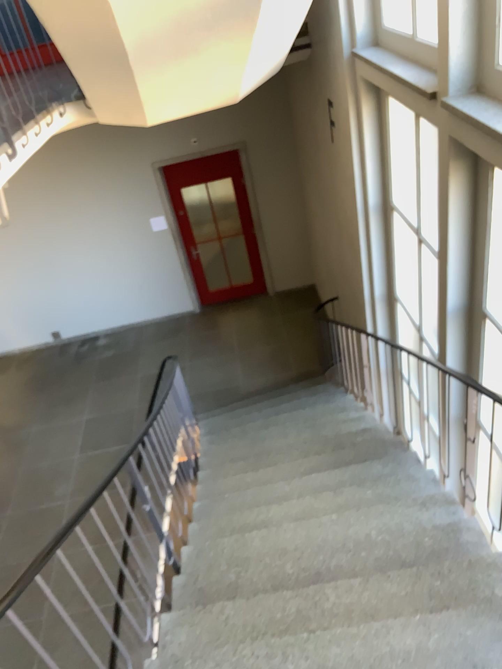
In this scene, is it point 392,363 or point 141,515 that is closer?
point 141,515

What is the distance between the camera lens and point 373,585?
259 centimetres

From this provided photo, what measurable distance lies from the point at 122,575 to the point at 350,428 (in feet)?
9.59

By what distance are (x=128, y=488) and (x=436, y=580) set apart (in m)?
1.45

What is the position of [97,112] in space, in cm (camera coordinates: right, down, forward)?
(-117, -164, 432)

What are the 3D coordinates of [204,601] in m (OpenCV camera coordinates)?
(-0.22, 1.31, 2.70)

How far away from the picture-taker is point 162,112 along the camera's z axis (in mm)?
4453

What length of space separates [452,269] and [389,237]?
5.04 ft

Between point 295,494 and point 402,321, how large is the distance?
5.64 ft

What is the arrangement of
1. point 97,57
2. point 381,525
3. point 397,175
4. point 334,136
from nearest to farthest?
point 381,525 → point 97,57 → point 397,175 → point 334,136

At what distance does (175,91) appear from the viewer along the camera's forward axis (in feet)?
13.3

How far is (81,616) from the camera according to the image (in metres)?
1.85

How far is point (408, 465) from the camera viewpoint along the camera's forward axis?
3820mm

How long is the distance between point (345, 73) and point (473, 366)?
7.89ft

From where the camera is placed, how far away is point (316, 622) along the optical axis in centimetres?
239

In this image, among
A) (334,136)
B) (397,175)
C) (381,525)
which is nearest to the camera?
(381,525)

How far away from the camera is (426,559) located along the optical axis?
8.87ft

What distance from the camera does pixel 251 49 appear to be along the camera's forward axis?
372cm

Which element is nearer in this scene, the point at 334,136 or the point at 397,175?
the point at 397,175

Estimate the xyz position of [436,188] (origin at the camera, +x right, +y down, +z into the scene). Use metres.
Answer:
(1.02, -0.76, 3.09)

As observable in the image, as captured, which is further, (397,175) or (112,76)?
(397,175)

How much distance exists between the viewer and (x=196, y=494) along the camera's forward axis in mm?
4055

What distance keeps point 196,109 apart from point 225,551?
328 cm
